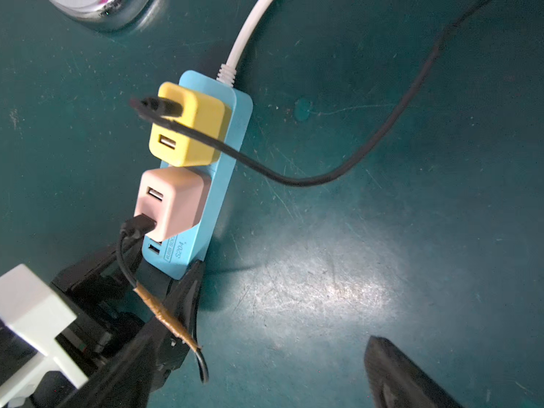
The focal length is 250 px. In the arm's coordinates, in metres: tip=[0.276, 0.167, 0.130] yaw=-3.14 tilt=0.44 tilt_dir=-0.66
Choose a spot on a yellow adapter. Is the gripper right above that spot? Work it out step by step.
Yellow adapter: pixel (207, 114)
Going straight down, the gripper lands at: (304, 249)
Gap right in the picture ≈ -0.055 m
Gap up in the picture ≈ 0.095 m
Picture right, in the arm's axes = (cos(yaw), sin(yaw)) = (cos(-3.14), sin(-3.14)) = (-1.000, -0.002)
Picture up, in the arm's axes = (-sin(yaw), cos(yaw)) = (0.002, -1.000)
Move = gap right · picture right + gap up · picture up = -0.055 · (-1.000, -0.002) + 0.095 · (0.002, -1.000) = (0.055, -0.095) m
Target = tip + move = (0.276, 0.167) + (0.055, -0.095) = (0.331, 0.072) m
Length of the move = √(0.055² + (-0.095)²) = 0.110 m
Lined up (within 0.02 m)? 0.110 ≥ 0.02, so no
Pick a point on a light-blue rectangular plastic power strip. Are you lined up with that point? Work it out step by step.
Light-blue rectangular plastic power strip: pixel (185, 248)
Going straight down, the gripper lands at: (304, 249)
Gap right in the picture ≈ -0.100 m
Gap up in the picture ≈ -0.002 m
Picture right, in the arm's axes = (cos(yaw), sin(yaw)) = (cos(-3.14), sin(-3.14)) = (-1.000, -0.002)
Picture up, in the arm's axes = (-sin(yaw), cos(yaw)) = (0.002, -1.000)
Move = gap right · picture right + gap up · picture up = -0.100 · (-1.000, -0.002) + (-0.002) · (0.002, -1.000) = (0.100, 0.002) m
Target = tip + move = (0.276, 0.167) + (0.100, 0.002) = (0.376, 0.169) m
Length of the move = √(0.100² + 0.002²) = 0.100 m
Lined up (within 0.02 m)? 0.100 ≥ 0.02, so no
